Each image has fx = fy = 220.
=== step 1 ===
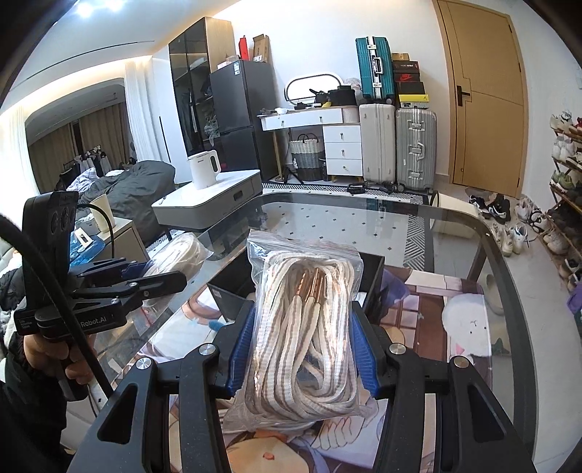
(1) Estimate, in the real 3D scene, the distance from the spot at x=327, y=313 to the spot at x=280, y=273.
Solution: 0.03 metres.
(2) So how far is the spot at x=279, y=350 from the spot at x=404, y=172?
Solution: 1.91 metres.
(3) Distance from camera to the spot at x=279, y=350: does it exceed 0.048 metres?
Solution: Yes.
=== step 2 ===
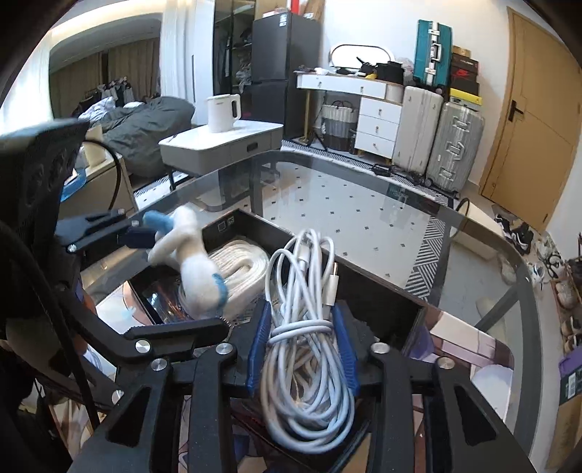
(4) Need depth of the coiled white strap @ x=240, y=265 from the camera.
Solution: 0.17 metres.
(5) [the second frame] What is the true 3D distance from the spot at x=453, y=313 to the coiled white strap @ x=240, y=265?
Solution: 0.24 metres.
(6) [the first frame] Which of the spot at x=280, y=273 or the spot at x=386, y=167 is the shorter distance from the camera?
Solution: The spot at x=280, y=273.
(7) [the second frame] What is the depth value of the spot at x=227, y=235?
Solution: 0.19 metres.
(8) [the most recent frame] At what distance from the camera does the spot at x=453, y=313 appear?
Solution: 0.21 metres.
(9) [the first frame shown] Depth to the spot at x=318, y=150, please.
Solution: 1.96 metres.
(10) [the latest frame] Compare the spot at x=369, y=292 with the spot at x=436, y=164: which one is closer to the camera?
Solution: The spot at x=369, y=292.
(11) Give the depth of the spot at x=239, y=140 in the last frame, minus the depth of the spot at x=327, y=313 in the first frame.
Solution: 0.86 metres.
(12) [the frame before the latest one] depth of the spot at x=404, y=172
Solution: 1.64 metres.
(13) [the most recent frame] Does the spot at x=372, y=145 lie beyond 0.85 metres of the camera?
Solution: Yes.
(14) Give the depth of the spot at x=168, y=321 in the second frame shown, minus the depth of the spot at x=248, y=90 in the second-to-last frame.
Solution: -1.64 metres.
